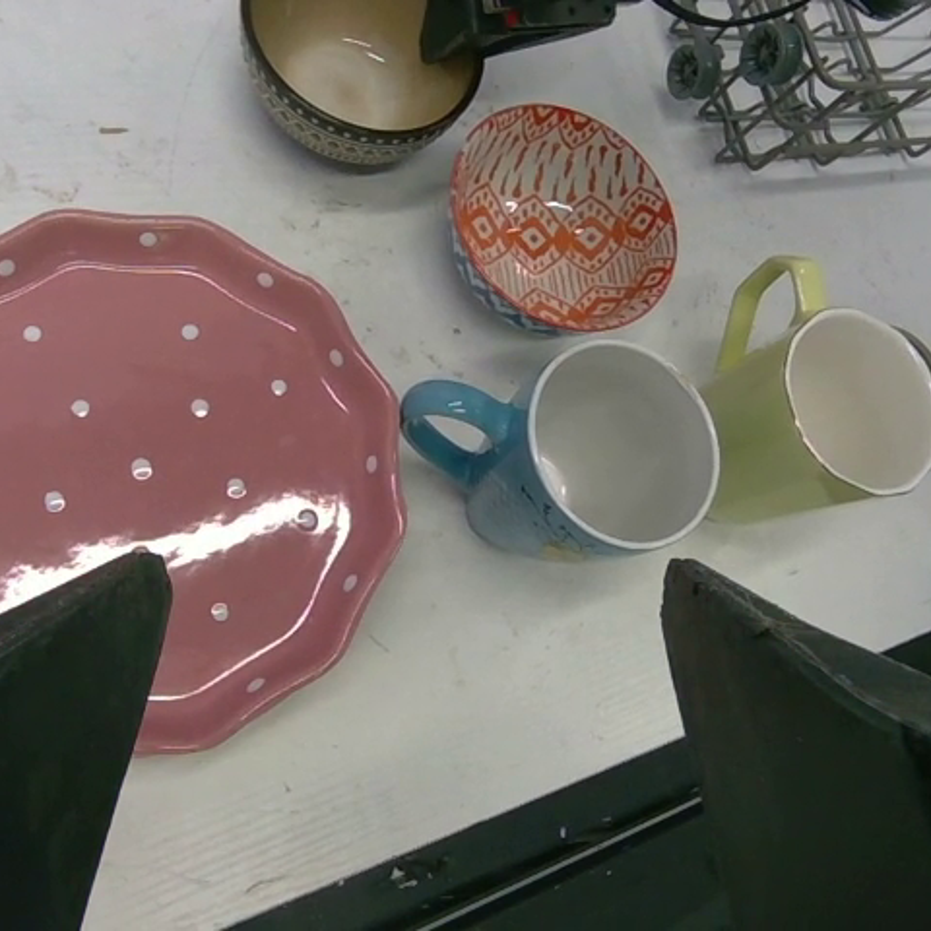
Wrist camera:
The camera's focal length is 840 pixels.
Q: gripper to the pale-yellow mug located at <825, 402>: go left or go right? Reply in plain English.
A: Measured against the claw, the pale-yellow mug located at <825, 402> lies right.
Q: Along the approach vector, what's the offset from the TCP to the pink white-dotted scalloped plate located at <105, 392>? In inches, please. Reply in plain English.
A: In the pointing direction, the distance still to close between the jaws and the pink white-dotted scalloped plate located at <105, 392> is 5.3 in.
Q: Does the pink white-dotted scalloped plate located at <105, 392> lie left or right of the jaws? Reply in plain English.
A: For alignment with the pink white-dotted scalloped plate located at <105, 392>, the direction of travel is left.
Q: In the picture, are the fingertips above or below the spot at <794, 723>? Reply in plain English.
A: The fingertips appear above the spot at <794, 723> in the picture.
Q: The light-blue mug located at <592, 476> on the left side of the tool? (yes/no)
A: No.
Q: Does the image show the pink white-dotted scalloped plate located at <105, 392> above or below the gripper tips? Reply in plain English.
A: The pink white-dotted scalloped plate located at <105, 392> appears above the gripper tips in the image.
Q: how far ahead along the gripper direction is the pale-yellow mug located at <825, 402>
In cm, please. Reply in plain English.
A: The approach-axis offset between the TCP and the pale-yellow mug located at <825, 402> is 18.6 cm.
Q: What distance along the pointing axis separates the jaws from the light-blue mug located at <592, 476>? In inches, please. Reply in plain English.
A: Looking down the gripper's axis, the fingertips are behind the light-blue mug located at <592, 476> by 6.5 in.
